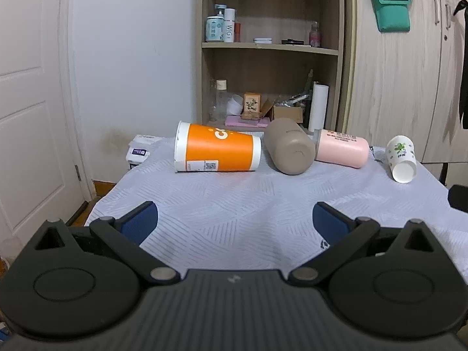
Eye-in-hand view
The pink bottle sits 42.9 centimeters from the camera.
The real-world length of the orange paper cup comes to approximately 13.8 centimeters.
The width of the orange paper cup is 7.0 centimeters.
